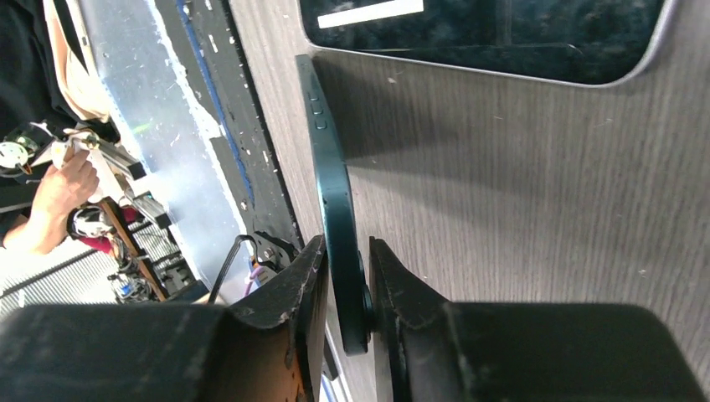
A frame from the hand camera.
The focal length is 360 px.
How far does pixel [378, 61] lie from the point of view of this shot? 6.5 in
distance pixel [378, 61] and pixel [59, 55] 32.7 in
I'd like the distance from the camera to pixel [59, 55]. 27.6 in
How far away from the viewer does pixel [317, 41] sit? 7.0 in
Looking at this photo, is pixel [528, 259] farther from the camera than pixel [185, 136]? No
Quick one: depth of pixel [290, 289]? 3.5 in
what depth is pixel [614, 70] at 3.8 in
